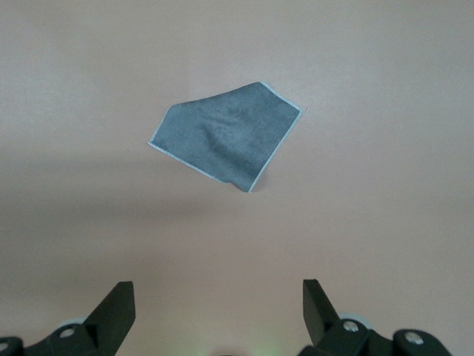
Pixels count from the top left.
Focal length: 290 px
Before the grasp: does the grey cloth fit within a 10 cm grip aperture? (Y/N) N
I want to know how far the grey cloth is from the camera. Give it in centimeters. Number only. 60.2
